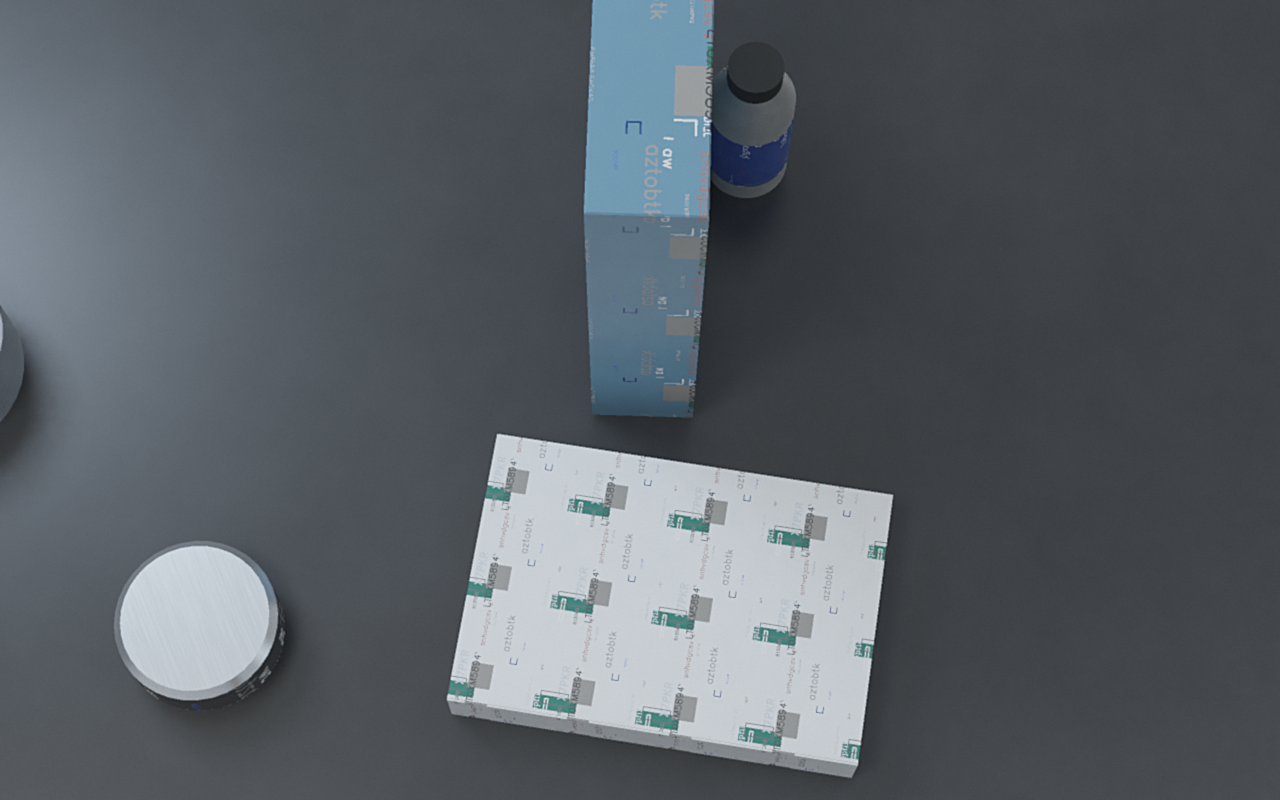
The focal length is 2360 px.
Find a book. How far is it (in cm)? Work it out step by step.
Location: (672, 606)
Edge pixels: (471, 572), (873, 636)
Size in pixels = sqrt((873 - 471)^2 + (636 - 572)^2) = 407 px
Real size ≈ 21.1 cm
Distance from the camera = focal length * real size / size in pixels = 2360 * 21.1 / 407 = 122.3 cm
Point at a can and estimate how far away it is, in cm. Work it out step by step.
Location: (199, 625)
Edge pixels: (148, 559), (251, 692)
Size in pixels = sqrt((251 - 148)^2 + (692 - 559)^2) = 168 px
Real size ≈ 8.9 cm
Distance from the camera = focal length * real size / size in pixels = 2360 * 8.9 / 168 = 125.0 cm
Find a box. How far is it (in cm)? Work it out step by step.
Location: (647, 202)
Edge pixels: (584, 205), (708, 209)
Size in pixels = sqrt((708 - 584)^2 + (209 - 205)^2) = 124 px
Real size ≈ 5.5 cm
Distance from the camera = focal length * real size / size in pixels = 2360 * 5.5 / 124 = 104.7 cm
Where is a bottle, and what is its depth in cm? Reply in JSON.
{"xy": [751, 121], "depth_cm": 126.0}
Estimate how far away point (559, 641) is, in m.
1.221
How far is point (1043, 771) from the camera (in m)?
1.236
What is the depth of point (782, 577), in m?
1.233
